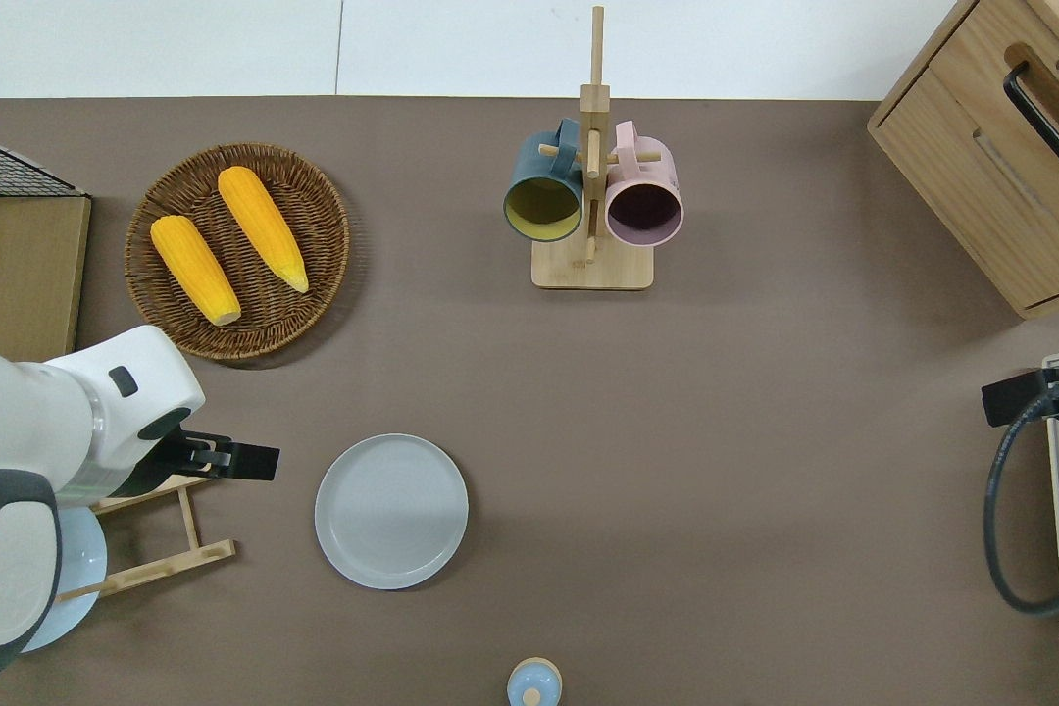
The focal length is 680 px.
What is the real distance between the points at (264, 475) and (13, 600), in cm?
22.0
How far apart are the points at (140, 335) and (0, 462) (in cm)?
11.6
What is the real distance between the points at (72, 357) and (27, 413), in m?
0.078
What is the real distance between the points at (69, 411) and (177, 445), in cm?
10.9
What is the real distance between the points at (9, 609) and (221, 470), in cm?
18.2
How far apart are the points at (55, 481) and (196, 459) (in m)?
0.128
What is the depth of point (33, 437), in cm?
36.4
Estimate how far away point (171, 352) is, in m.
0.444
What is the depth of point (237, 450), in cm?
51.9
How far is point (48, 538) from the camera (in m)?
0.354
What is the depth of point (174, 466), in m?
0.495
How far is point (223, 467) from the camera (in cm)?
51.2
